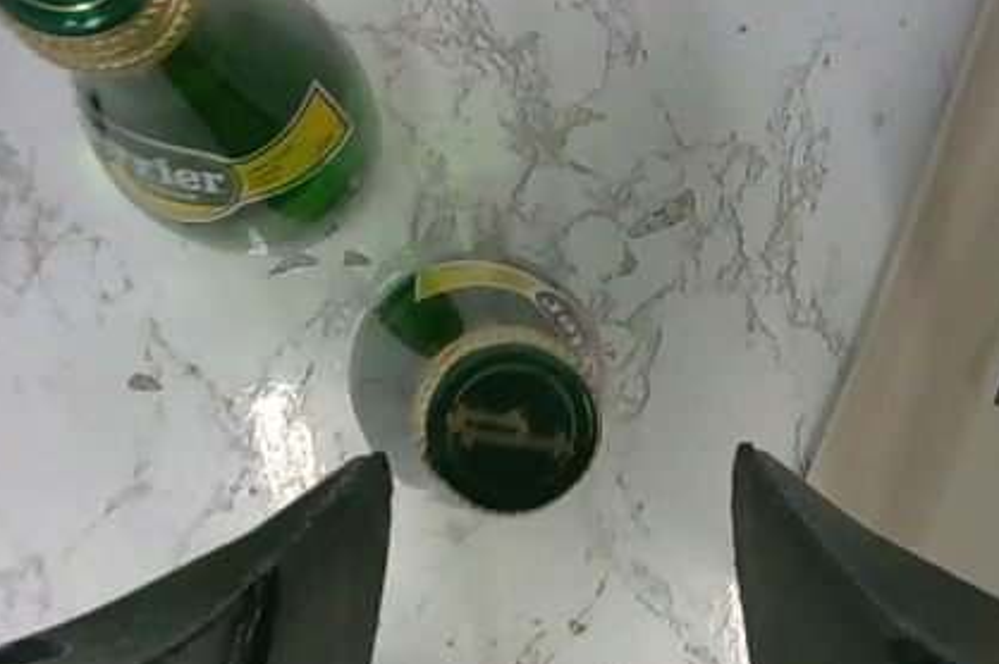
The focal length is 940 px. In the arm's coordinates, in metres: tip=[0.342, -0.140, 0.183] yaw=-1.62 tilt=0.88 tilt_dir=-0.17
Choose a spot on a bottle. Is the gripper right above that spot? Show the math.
Bottle: at (223, 94)
Spot straight below the gripper: (557, 476)
Gap right in the image: about -0.056 m
Gap up in the image: about 0.067 m
Image right, in the arm's axes = (cos(yaw), sin(yaw)) = (cos(-1.62), sin(-1.62)) = (-0.049, -0.999)
Image up, in the arm's axes = (-sin(yaw), cos(yaw)) = (0.999, -0.049)
Move = gap right * image right + gap up * image up = -0.056 * (-0.049, -0.999) + 0.067 * (0.999, -0.049) = (0.070, 0.053) m
Target = tip + move = (0.342, -0.140) + (0.070, 0.053) = (0.412, -0.087) m
Distance to move = sqrt(0.070^2 + 0.053^2) = 0.088 m
Lined up (within 0.02 m)? 0.088 >= 0.02, so no
